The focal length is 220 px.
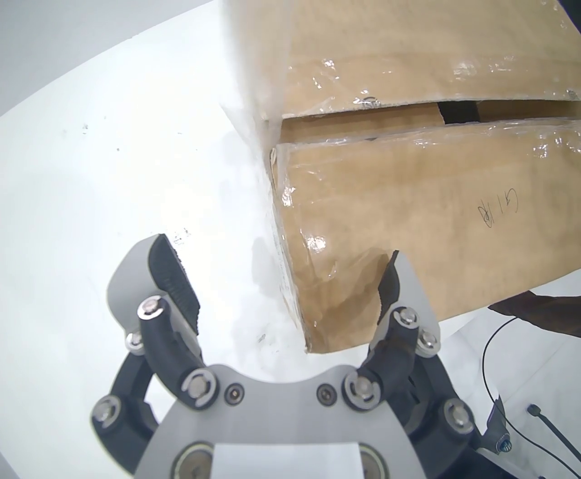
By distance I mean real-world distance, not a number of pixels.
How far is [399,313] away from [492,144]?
13.6 cm

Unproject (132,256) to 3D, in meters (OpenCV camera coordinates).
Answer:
(-0.057, 0.006, 0.081)

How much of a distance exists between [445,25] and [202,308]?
34.6 centimetres

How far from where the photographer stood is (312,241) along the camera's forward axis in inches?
4.60

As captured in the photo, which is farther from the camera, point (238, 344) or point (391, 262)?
point (238, 344)

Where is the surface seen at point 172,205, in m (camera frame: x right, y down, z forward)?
(-0.140, -0.046, 0.273)

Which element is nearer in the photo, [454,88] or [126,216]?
[454,88]

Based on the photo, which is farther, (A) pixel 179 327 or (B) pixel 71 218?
(B) pixel 71 218

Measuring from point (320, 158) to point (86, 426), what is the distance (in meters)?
0.427

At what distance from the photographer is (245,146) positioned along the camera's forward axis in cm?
28.2

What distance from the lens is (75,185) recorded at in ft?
0.857

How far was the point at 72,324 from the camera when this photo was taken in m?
0.258

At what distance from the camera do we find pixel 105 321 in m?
0.263

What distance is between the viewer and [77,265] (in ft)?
0.854

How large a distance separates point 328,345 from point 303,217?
0.072 meters

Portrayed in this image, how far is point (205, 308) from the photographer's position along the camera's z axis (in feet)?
0.903

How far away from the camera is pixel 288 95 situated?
121mm

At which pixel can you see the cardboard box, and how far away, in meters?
[408, 204], 0.122 meters
